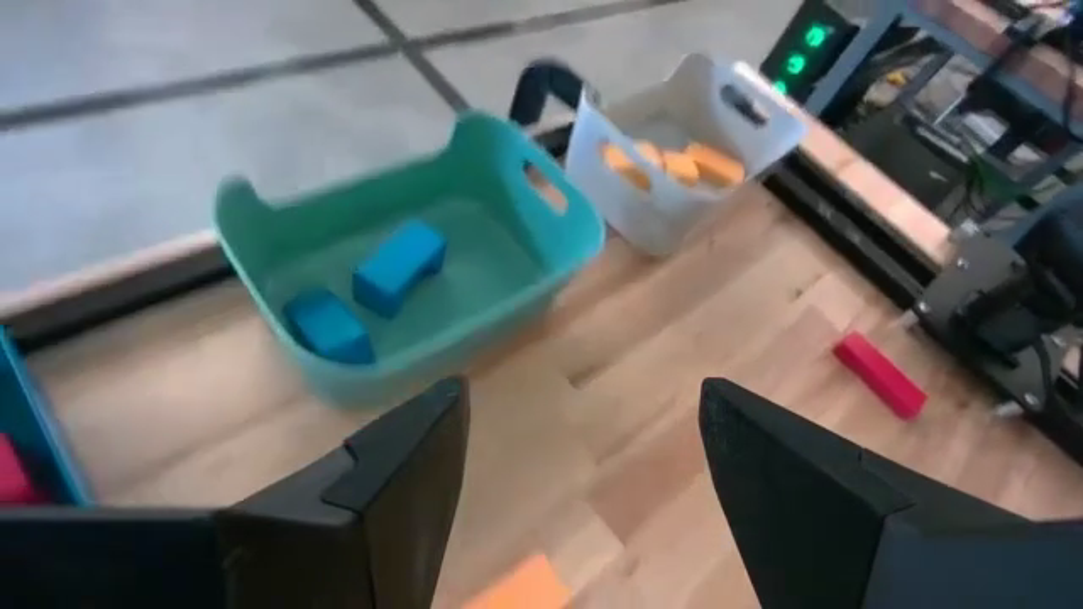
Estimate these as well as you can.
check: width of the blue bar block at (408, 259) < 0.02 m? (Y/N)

N

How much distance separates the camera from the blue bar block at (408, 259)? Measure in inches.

approx. 13.6 in

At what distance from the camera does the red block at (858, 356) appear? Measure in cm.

approx. 43.7 cm

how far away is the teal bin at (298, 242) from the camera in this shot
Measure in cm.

approx. 35.0 cm

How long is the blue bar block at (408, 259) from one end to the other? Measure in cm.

approx. 6.8 cm

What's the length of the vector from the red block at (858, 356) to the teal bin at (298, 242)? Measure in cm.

approx. 42.6 cm

